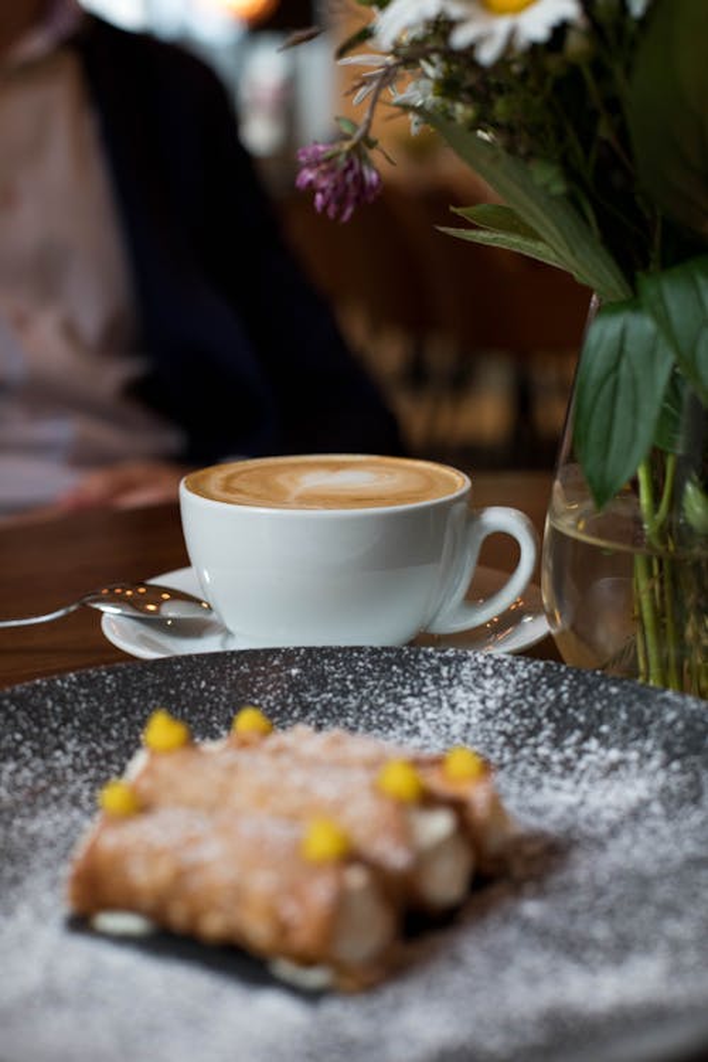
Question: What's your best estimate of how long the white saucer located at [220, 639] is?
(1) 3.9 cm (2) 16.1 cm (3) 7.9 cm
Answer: 2

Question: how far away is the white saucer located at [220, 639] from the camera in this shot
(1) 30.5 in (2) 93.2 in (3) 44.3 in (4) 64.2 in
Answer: 1

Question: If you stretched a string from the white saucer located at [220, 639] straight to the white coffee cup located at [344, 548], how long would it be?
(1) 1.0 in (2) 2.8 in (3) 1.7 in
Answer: 2

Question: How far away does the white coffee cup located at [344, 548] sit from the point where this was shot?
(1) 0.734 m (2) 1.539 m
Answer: 1

